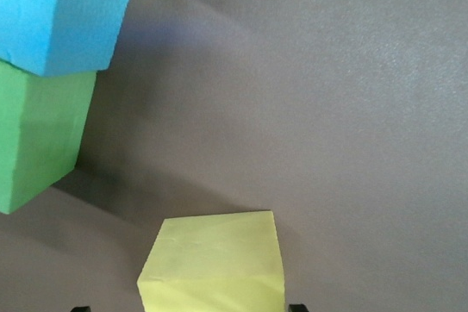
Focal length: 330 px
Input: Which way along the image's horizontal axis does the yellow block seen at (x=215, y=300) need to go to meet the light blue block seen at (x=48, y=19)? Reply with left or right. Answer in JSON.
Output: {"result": "left"}
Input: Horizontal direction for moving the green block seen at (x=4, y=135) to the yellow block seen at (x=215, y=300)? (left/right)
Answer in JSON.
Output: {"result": "right"}
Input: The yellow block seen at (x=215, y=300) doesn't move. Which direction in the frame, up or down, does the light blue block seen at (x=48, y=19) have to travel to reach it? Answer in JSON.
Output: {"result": "down"}
